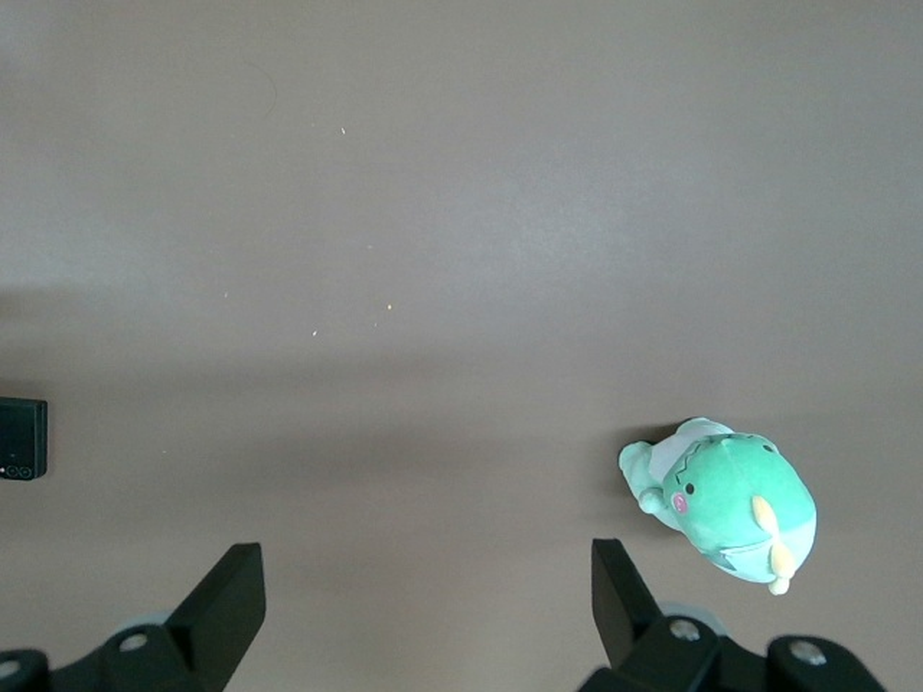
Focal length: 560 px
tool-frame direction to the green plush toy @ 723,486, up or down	down
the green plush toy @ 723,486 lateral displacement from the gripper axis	right by 205 millimetres
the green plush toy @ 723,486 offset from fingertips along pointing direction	240 millimetres
